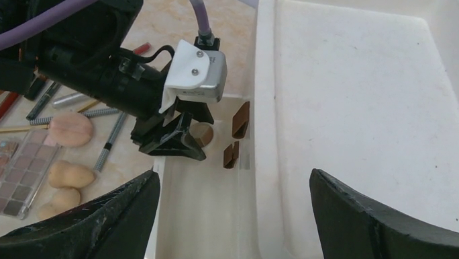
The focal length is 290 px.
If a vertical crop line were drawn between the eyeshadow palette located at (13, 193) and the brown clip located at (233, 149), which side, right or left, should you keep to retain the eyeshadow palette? Left.
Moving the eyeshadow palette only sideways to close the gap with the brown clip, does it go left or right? Right.
